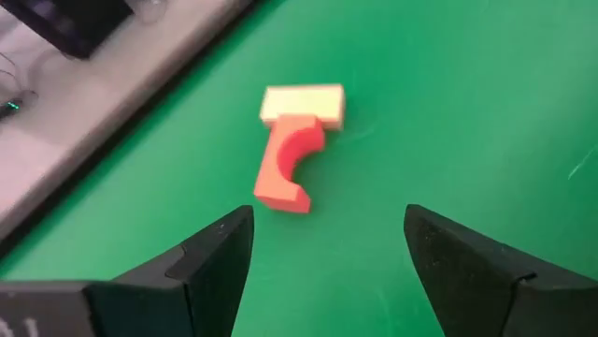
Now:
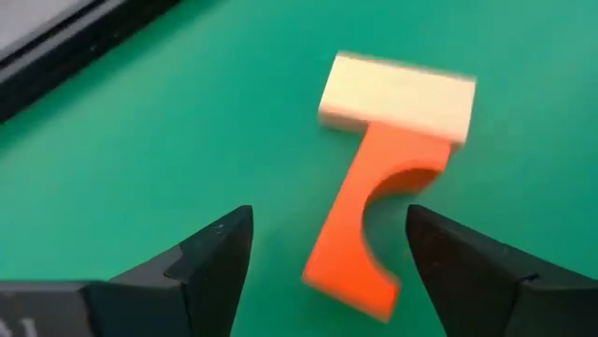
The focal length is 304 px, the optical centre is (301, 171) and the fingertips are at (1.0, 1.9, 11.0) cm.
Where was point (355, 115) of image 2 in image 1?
[276, 116]
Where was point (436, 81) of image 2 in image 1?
[319, 92]
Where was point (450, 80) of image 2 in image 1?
[326, 90]
